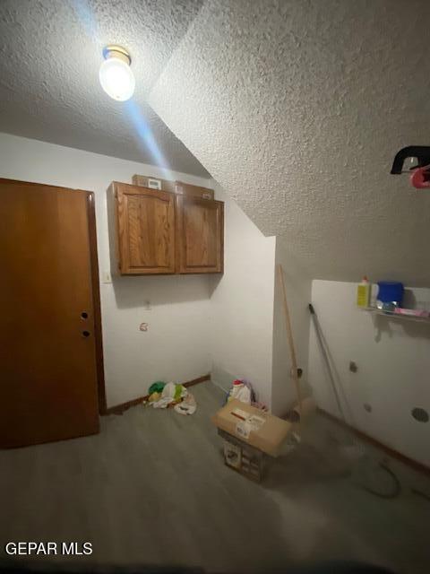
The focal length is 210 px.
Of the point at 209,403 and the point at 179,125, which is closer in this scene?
the point at 179,125

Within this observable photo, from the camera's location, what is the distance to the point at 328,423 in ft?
5.97

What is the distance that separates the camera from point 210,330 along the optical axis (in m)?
2.52

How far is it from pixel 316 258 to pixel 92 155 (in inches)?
79.5

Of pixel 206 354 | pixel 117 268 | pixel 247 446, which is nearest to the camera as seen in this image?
pixel 247 446

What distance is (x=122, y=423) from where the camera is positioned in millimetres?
1825

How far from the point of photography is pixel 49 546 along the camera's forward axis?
1.01 m

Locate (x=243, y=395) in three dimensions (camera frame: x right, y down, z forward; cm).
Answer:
(25, 97, 189)

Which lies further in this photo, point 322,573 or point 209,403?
point 209,403

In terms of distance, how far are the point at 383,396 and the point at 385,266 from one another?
959mm

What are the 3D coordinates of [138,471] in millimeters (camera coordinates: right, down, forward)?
(-502, 1206, 1388)

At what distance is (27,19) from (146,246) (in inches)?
46.3

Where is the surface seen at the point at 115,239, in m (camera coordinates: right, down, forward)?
(-0.81, -0.38, 1.71)

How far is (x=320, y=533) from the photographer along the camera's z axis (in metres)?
1.06

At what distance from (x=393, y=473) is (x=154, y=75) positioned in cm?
266

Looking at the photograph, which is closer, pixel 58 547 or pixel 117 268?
pixel 58 547

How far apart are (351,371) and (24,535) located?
223cm

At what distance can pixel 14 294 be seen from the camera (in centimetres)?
145

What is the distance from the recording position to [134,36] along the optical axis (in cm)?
83

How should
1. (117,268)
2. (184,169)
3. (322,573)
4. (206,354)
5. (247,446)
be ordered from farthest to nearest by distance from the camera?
1. (206,354)
2. (184,169)
3. (117,268)
4. (247,446)
5. (322,573)

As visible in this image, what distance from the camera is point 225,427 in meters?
1.36

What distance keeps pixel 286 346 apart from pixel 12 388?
209 centimetres

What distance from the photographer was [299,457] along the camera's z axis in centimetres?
148
